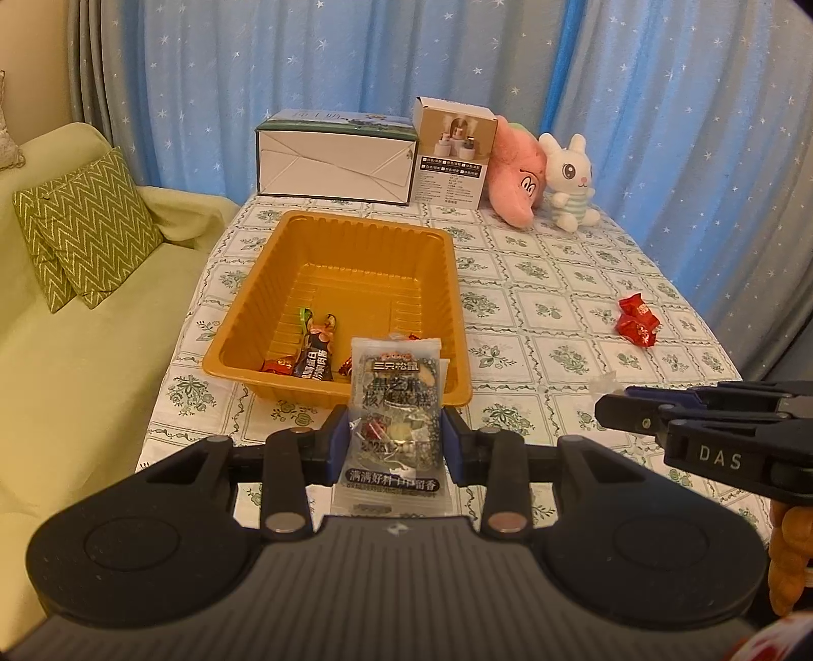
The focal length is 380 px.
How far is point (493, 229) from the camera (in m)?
0.633
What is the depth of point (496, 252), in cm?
57.1
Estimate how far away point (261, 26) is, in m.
0.727
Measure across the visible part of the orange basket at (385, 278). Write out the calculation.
Real span: about 21.3 cm
Opposite edges: (234, 300), (463, 326)
Span in the image = sqrt((463 - 234)^2 + (326 - 300)^2) = 230 px
